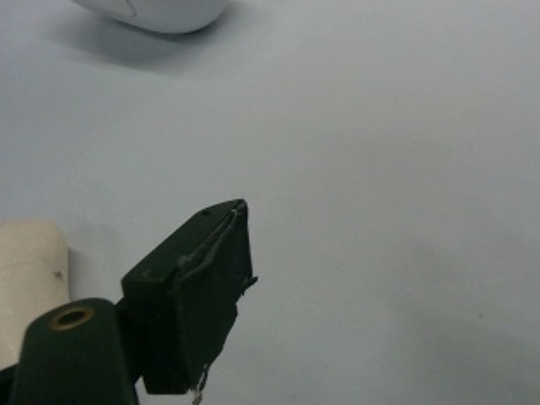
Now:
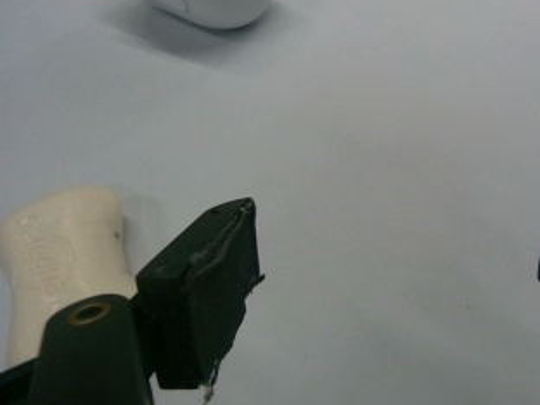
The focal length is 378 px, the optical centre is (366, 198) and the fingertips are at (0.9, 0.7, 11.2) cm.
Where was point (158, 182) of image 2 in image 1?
[113, 208]
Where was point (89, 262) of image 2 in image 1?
[18, 313]
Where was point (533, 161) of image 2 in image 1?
[537, 155]
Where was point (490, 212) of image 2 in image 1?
[492, 211]
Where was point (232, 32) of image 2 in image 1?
[190, 35]
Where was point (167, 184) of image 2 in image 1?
[123, 208]
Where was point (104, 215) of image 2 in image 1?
[41, 253]
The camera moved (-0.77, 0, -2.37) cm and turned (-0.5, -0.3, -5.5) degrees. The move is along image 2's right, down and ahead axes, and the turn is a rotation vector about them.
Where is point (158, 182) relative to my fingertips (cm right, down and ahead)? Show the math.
In image 1: (113, 208)
Lens distortion: small
With the camera's turn undone = (113, 208) rotated by (0.5, 0.3, 5.5) degrees = (116, 181)
Disparity in x = 116 - 158 = -42 px
Pixels from centre = 116 - 366 = -250 px
Depth = (focal length * move right - pixels from centre * move ahead) / disparity = (378 * (-0.77) - (-250) * (-2.37)) / (-42) = (-291.06 - 592.5) / (-42) = -883.56 / (-42) = 21.0 cm
Right of the camera = (x - centre x) * depth / focal length = (158 - 366) * 21.0 / 378 = -11.6 cm
Down from the camera = (y - centre y) * depth / focal length = (182 - 198) * 21.0 / 378 = -0.9 cm
From the fingertips = (right, down, depth) - fingertips = (-11.6, -0.9, 21.0) - (0.9, 0.7, 11.2) = (-12.5, -1.6, 9.8) cm
Between the fingers? no
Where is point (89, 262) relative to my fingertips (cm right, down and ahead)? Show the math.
In image 1: (18, 313)
Lens distortion: small
With the camera's turn undone = (18, 313) rotated by (0.5, 0.3, 5.5) degrees = (13, 275)
Disparity in x = 13 - 89 = -76 px
Pixels from centre = 13 - 366 = -353 px
Depth = (focal length * move right - pixels from centre * move ahead) / disparity = (378 * (-0.77) - (-353) * (-2.37)) / (-76) = (-291.06 - 836.61) / (-76) = -1127.67 / (-76) = 14.8 cm
Right of the camera ~ -11.0 cm
Down from the camera ~ 2.5 cm
From the fingertips = (right, down, depth) - fingertips = (-11.0, 2.5, 14.8) - (0.9, 0.7, 11.2) = (-11.9, 1.8, 3.6) cm
Between the fingers? no
